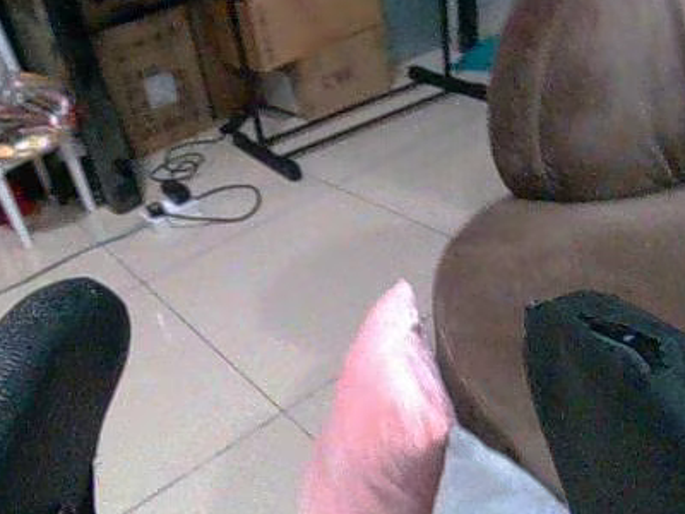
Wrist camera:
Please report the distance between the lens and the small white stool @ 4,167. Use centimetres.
about 163.9 cm

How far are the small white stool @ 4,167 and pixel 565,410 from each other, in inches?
about 70.0 in

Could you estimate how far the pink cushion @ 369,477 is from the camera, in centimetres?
about 67.8 cm

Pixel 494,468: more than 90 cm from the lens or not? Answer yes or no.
no

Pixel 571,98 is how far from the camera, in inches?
about 31.2 in

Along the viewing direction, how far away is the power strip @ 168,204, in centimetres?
about 176.0 cm

